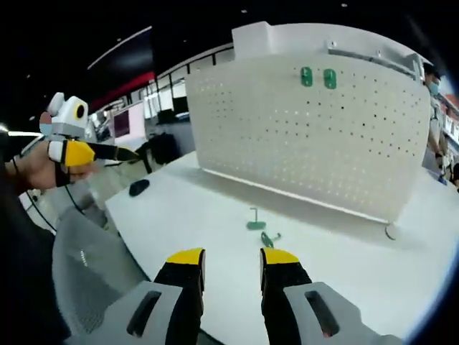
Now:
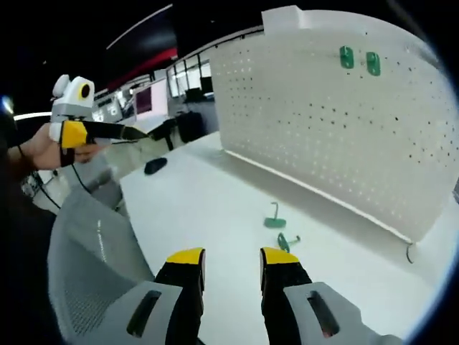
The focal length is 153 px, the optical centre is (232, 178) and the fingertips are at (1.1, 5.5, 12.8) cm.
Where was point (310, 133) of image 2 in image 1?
[278, 145]
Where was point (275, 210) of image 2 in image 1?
[254, 214]
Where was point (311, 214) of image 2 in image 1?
[287, 214]
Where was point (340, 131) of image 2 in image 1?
[304, 140]
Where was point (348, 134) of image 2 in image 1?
[312, 142]
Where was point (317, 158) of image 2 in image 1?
[286, 166]
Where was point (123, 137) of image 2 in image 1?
[117, 158]
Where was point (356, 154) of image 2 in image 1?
[320, 158]
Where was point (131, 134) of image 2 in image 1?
[124, 156]
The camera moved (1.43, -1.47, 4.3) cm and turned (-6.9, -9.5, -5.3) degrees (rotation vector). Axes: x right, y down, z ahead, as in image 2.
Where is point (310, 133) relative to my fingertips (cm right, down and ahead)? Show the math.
Match in image 1: (278, 145)
Lens distortion: too large to triangulate
Estimated depth ≈ 28.6 cm
Right of the camera ≈ 16.7 cm
Down from the camera ≈ -9.6 cm
Offset = (right, down, depth) - fingertips = (16.7, -9.6, 28.6) - (1.1, 5.5, 12.8) = (15.6, -15.1, 15.8) cm
Between the fingers? no
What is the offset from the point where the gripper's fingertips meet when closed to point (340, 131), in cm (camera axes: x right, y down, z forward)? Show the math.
Match in image 1: (304, 140)
Lens distortion: too large to triangulate
Estimated depth ≈ 23.0 cm
Right of the camera ≈ 20.9 cm
Down from the camera ≈ -9.1 cm
Offset = (right, down, depth) - fingertips = (20.9, -9.1, 23.0) - (1.1, 5.5, 12.8) = (19.8, -14.6, 10.2) cm
Between the fingers? no
